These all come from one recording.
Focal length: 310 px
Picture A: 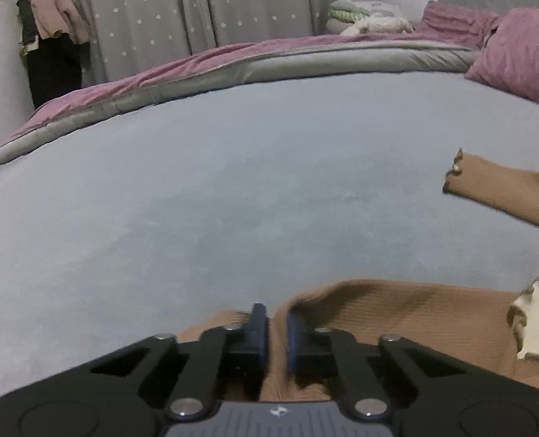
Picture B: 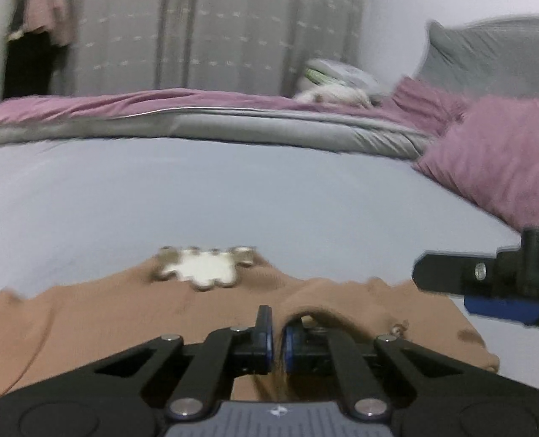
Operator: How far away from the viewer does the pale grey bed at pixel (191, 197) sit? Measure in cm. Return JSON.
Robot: {"estimate_cm": 46.7}
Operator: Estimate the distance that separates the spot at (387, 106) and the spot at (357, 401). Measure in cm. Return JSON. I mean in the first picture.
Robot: {"estimate_cm": 53.8}
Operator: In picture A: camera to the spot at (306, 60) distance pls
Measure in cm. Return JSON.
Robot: {"estimate_cm": 79.8}
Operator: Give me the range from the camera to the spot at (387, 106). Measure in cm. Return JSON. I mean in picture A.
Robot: {"estimate_cm": 50.1}
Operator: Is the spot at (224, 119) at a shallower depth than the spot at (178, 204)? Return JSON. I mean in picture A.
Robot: {"estimate": false}
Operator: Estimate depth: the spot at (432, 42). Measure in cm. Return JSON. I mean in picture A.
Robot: {"estimate_cm": 81.6}
